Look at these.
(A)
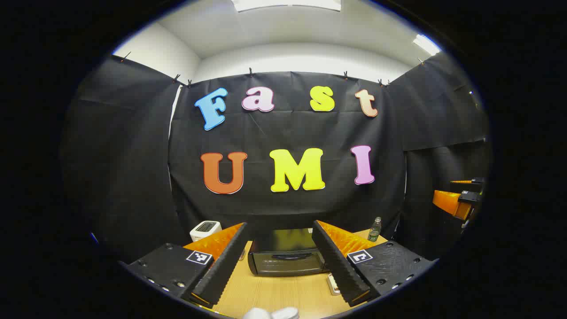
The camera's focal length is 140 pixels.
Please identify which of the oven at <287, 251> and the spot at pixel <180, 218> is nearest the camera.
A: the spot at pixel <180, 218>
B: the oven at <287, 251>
B
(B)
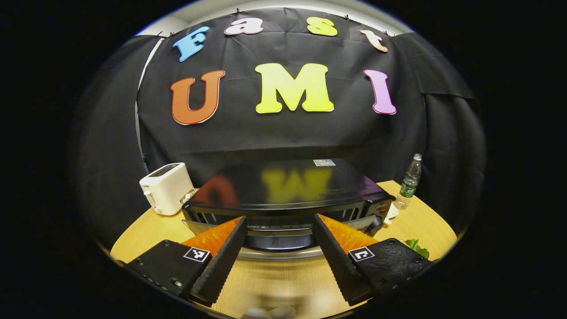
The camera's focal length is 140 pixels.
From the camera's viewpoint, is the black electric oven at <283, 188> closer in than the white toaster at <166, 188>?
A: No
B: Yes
B
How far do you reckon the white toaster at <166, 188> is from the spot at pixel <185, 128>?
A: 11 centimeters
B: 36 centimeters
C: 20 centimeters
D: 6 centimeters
B
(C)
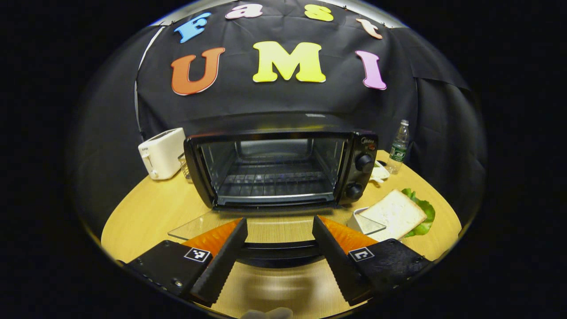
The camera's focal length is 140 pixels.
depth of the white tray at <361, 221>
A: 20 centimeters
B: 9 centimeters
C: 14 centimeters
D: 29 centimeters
A
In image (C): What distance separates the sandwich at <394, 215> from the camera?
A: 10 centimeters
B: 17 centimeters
B
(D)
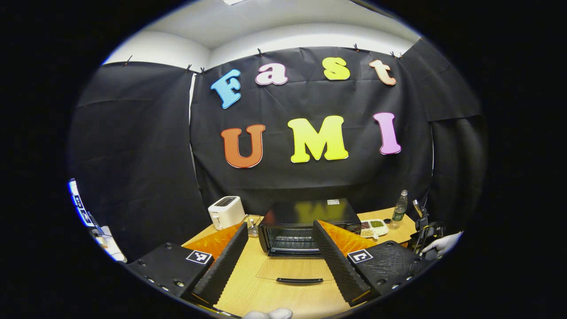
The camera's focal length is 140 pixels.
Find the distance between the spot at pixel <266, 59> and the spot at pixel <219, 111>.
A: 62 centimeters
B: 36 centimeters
A
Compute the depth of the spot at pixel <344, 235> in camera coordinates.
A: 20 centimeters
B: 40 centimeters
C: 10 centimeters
C
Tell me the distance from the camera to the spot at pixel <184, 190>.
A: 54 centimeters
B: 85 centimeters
B
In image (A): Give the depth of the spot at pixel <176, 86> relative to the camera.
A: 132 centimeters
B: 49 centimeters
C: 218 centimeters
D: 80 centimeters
D
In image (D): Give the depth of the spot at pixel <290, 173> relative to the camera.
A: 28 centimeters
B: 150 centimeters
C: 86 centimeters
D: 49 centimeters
C
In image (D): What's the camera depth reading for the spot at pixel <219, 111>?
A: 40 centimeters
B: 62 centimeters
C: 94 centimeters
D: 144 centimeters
C
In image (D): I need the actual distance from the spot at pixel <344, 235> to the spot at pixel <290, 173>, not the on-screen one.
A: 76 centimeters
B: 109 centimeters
A
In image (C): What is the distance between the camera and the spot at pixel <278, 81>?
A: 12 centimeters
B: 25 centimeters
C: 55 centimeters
C
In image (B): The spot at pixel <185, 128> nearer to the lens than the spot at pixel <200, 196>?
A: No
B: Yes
A
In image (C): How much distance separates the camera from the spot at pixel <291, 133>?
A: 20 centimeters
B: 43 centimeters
A
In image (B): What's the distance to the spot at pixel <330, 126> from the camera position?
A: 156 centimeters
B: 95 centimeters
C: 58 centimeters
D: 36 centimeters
C
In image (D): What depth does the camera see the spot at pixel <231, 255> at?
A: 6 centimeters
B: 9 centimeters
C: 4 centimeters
B
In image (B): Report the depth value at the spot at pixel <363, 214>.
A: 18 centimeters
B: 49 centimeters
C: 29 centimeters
A
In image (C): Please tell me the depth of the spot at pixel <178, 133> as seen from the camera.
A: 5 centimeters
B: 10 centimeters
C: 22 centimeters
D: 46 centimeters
D
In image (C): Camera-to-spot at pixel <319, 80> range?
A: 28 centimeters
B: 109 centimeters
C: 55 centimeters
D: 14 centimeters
C
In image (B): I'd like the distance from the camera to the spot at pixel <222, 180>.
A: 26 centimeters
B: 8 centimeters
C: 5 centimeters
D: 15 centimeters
A
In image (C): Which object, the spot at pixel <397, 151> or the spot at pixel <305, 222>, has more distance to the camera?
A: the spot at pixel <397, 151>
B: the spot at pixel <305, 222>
A
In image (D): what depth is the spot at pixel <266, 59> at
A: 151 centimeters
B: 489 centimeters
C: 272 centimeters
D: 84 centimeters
D
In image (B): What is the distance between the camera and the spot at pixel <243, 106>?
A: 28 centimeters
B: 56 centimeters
B
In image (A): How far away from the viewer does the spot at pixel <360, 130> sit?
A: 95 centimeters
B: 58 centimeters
A
